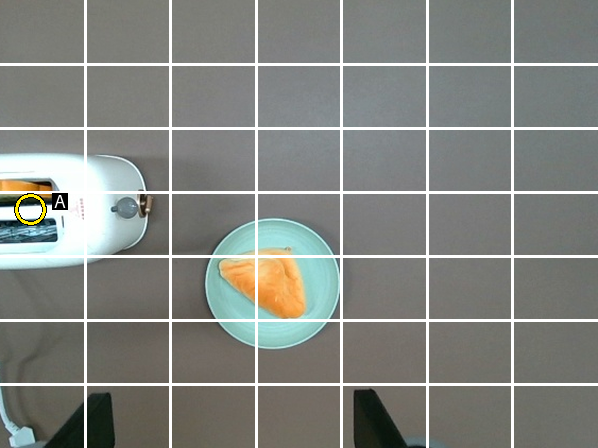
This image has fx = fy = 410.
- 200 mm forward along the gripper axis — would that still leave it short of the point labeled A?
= Yes.
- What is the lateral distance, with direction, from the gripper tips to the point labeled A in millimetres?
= left 251
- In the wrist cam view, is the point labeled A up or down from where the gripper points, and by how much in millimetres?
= up 57
